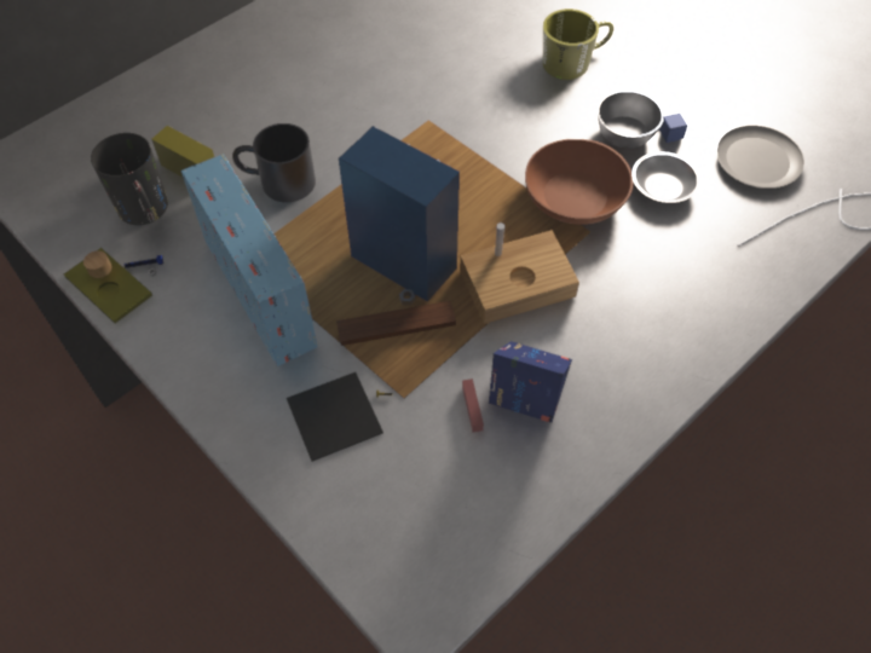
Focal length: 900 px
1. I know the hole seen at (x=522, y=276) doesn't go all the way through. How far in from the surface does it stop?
About 0.009 meters
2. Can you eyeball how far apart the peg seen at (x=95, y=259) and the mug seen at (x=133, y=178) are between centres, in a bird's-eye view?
About 0.127 meters
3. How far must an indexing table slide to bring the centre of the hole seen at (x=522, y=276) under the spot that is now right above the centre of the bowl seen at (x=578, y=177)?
About 0.195 meters
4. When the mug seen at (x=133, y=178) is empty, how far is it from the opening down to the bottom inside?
About 0.106 meters
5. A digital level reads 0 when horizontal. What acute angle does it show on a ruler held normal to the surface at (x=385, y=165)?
About 90 degrees
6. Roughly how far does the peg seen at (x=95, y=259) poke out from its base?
About 0.021 meters
